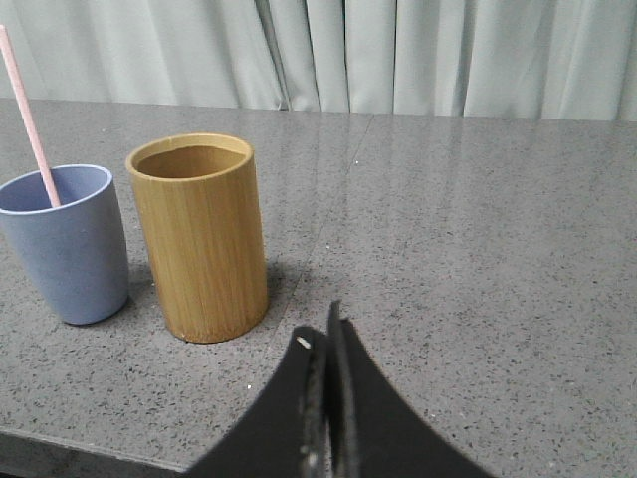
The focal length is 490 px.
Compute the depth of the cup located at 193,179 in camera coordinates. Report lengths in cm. 29.2 centimeters
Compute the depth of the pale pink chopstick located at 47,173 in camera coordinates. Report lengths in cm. 36.6 centimeters
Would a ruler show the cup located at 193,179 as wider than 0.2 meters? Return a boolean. false
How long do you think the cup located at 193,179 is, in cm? 15.0 centimeters
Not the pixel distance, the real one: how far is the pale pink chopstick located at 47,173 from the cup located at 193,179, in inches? 5.8 inches
